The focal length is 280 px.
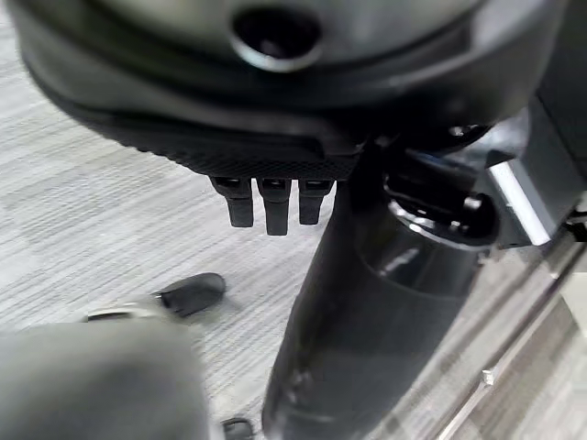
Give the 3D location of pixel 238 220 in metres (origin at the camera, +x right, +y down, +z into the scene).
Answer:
(-0.043, -0.007, 0.176)

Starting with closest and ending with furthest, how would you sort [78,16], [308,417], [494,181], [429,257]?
[78,16] → [429,257] → [308,417] → [494,181]

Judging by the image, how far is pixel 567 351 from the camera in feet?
2.889

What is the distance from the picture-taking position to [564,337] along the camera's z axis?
0.884 metres

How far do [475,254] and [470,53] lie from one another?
4.1 cm

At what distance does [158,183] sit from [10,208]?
0.252 metres

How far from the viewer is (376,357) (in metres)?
0.083

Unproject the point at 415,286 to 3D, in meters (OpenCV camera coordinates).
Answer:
(0.028, 0.014, 0.070)

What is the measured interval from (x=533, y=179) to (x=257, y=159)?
2.833 feet

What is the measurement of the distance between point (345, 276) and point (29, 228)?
0.673 meters

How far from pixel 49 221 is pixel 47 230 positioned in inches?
0.69

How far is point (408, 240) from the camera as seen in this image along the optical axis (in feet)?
0.218

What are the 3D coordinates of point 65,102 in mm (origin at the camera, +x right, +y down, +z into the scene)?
(-52, -28, 59)

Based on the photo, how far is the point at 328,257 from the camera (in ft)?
0.281

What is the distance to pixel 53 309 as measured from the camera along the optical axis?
19.71 inches

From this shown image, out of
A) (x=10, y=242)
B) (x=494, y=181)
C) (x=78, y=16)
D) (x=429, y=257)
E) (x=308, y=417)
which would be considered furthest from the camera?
(x=494, y=181)

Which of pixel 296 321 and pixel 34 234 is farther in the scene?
pixel 34 234

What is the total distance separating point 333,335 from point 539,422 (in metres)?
1.121

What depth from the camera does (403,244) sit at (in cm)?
6.7

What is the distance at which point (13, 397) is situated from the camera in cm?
13.3

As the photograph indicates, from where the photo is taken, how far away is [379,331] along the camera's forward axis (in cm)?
7.9

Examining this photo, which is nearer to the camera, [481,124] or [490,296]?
[481,124]

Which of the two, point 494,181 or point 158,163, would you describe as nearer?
point 158,163
